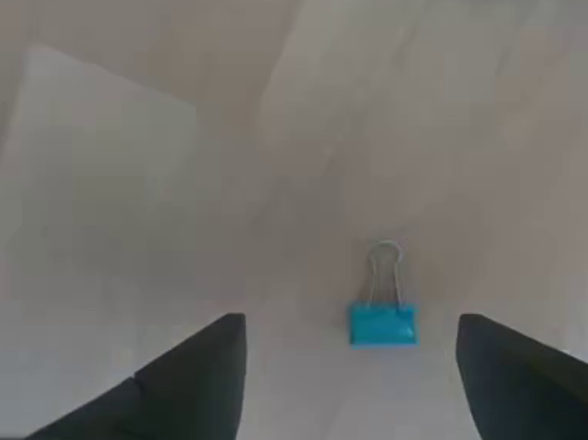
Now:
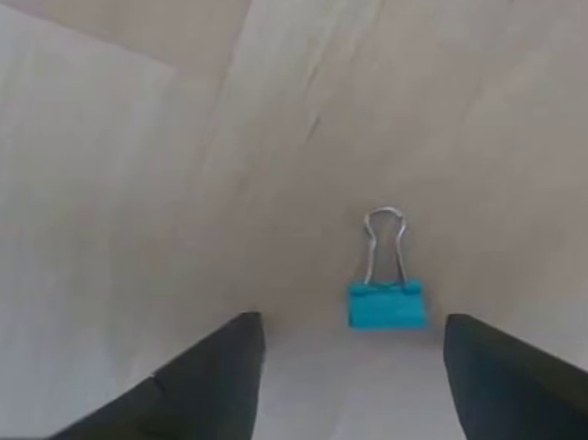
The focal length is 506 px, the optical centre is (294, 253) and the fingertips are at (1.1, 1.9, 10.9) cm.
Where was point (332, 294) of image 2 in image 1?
[335, 314]
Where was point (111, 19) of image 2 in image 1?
[152, 68]
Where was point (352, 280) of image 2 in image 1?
[354, 302]
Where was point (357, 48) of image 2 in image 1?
[370, 102]
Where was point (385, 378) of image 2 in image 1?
[377, 389]
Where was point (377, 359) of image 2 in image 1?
[371, 372]
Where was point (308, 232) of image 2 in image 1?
[317, 260]
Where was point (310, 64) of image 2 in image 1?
[328, 112]
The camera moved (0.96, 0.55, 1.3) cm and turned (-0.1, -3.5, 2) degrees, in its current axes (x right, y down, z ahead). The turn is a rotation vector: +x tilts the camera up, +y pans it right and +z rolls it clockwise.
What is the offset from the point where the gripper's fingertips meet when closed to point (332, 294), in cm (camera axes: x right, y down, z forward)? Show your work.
Same point in image 1: (335, 314)
Lens distortion: small
Without the rotation = (335, 314) rotated by (0.1, 3.5, -2) degrees = (368, 312)
Parallax in x = 368 - 332 = 36 px
Pixels from centre = 368 - 294 = 74 px
Depth = (focal length * move right - pixels from centre * move ahead) / parallax = (506 * 0.96 - 74 * 1.3) / 36 = (485.76 - 96.2) / 36 = 389.56 / 36 = 10.8 cm
Right of the camera = (x - centre x) * depth / focal length = (332 - 294) * 10.8 / 506 = 0.8 cm
Down from the camera = (y - centre y) * depth / focal length = (294 - 253) * 10.8 / 506 = 0.9 cm
From the fingertips = (right, down, depth) - fingertips = (0.8, 0.9, 10.8) - (1.1, 1.9, 10.9) = (-0.3, -1.0, -0.1) cm
If I closed now, would that point be between the fingertips? yes
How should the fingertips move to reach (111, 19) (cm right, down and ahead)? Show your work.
Same point in image 1: (152, 68)
Lens distortion: small
Without the rotation = (152, 68) rotated by (0.1, 3.5, -2) degrees = (178, 74)
Parallax in x = 178 - 111 = 67 px
Pixels from centre = 178 - 294 = -116 px
Depth = (focal length * move right - pixels from centre * move ahead) / parallax = (506 * 0.96 - (-116) * 1.3) / 67 = (485.76 - (-150.8)) / 67 = 636.56 / 67 = 9.5 cm
Right of the camera = (x - centre x) * depth / focal length = (111 - 294) * 9.5 / 506 = -3.4 cm
Down from the camera = (y - centre y) * depth / focal length = (19 - 253) * 9.5 / 506 = -4.4 cm
From the fingertips = (right, down, depth) - fingertips = (-3.4, -4.4, 9.5) - (1.1, 1.9, 10.9) = (-4.5, -6.3, -1.4) cm
If I closed now, would that point be between the fingertips? no
